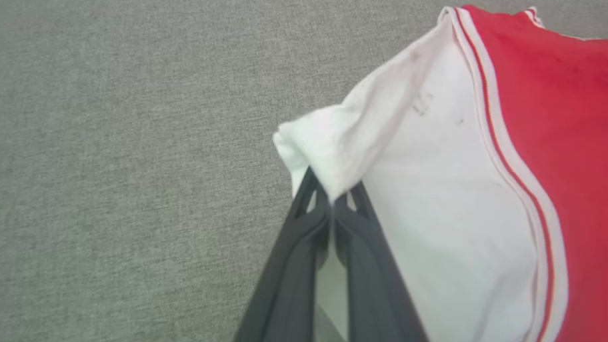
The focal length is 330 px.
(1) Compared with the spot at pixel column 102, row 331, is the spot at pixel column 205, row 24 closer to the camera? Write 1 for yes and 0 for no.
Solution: 0
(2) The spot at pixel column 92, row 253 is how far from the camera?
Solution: Maybe 18.8 centimeters.
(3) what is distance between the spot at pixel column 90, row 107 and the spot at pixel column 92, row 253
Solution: Approximately 9.5 centimeters.
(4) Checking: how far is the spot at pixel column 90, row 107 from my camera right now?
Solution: I'd say 22.2 centimeters.
